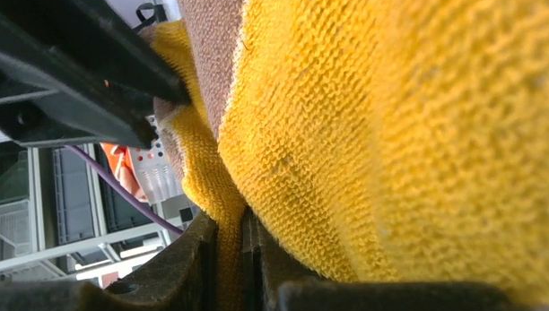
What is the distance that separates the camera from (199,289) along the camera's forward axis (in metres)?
0.068

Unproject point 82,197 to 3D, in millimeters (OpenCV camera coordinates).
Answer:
(-1140, 249, 2231)

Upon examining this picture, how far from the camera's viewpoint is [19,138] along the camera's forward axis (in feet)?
0.524

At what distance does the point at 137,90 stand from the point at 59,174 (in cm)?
246.4

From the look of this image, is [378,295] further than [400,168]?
No

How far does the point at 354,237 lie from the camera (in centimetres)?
8.1

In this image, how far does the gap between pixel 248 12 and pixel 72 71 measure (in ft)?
0.223

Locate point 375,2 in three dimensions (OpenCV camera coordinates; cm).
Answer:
(1.6, -2.5, 6.3)

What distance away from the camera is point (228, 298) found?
0.350 ft

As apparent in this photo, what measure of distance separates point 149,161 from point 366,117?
57.2 cm

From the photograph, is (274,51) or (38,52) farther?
(38,52)

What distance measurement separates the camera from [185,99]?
13.6cm

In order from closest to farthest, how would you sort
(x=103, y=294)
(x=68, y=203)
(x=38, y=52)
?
(x=103, y=294) < (x=38, y=52) < (x=68, y=203)

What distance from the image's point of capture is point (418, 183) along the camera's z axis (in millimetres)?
62

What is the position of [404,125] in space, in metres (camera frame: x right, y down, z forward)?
(0.020, -0.005, 0.063)

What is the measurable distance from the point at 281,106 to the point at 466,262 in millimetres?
46

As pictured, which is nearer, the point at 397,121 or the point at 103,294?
the point at 103,294

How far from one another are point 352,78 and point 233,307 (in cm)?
7.1

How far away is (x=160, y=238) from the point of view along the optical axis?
234.5 cm

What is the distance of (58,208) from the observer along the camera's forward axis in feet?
7.284

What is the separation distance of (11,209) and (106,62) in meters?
2.698

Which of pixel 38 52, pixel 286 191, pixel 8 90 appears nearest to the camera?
pixel 286 191

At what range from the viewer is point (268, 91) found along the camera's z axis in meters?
0.086
